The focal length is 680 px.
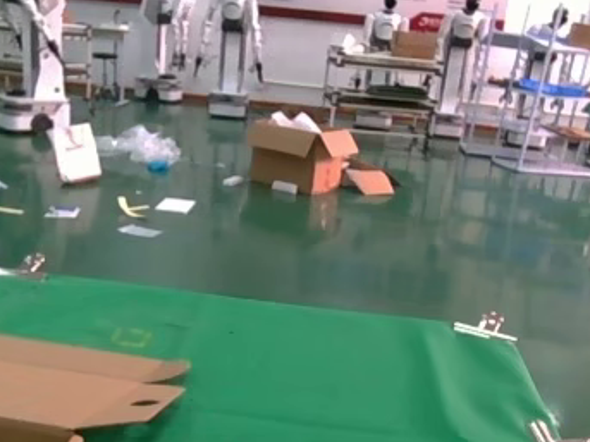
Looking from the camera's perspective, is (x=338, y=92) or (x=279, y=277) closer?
(x=279, y=277)

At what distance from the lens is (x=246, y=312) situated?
824mm

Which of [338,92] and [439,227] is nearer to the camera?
[439,227]

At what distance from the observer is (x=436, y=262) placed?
3.60 meters

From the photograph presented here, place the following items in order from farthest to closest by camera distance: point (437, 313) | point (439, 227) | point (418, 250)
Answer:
point (439, 227), point (418, 250), point (437, 313)

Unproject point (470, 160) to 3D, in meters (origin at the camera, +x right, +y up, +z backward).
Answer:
(1.634, 0.553, -6.402)

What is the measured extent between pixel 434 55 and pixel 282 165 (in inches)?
131.27

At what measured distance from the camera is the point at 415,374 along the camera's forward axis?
706mm

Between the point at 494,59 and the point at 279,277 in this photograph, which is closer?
the point at 279,277

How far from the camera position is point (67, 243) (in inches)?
125.82

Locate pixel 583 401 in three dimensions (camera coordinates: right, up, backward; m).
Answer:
(1.006, -0.630, -2.318)

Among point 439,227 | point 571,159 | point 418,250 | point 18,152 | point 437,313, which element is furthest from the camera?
point 571,159

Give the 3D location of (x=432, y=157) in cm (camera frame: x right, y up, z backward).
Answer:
(128.3, 58.6, -641.2)

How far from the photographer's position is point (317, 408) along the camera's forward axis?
0.62 metres

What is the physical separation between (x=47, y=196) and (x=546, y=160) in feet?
15.49

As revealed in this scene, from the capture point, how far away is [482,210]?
469.5cm

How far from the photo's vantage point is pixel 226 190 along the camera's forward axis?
4530 millimetres

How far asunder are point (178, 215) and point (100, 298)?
306.4cm

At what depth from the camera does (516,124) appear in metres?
6.94

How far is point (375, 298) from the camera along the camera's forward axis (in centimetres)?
301.1

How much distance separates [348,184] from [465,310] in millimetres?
2196

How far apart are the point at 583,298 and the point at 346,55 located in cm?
428.7

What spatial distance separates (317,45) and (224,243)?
448.0 cm
